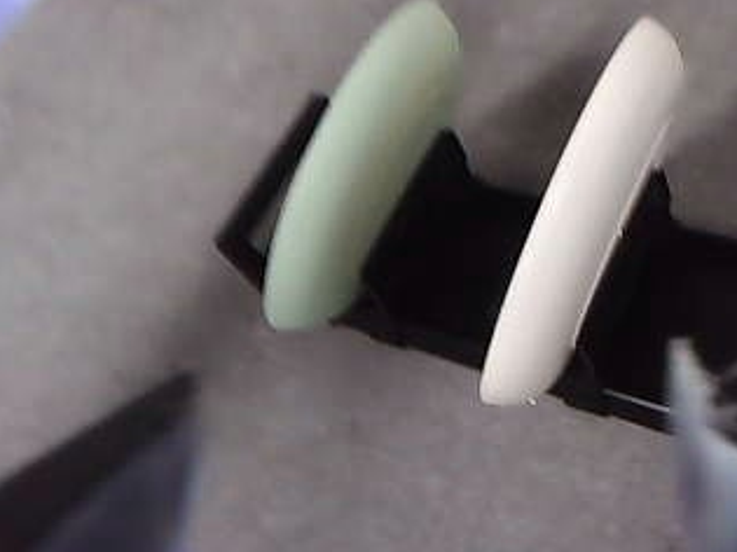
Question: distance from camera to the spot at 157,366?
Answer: 70.1 cm

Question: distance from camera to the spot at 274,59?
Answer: 81.9 cm

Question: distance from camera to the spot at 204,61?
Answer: 85.1 cm

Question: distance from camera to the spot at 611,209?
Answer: 41.9 cm

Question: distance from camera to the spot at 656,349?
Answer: 55.1 cm

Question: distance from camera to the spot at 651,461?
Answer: 53.2 cm

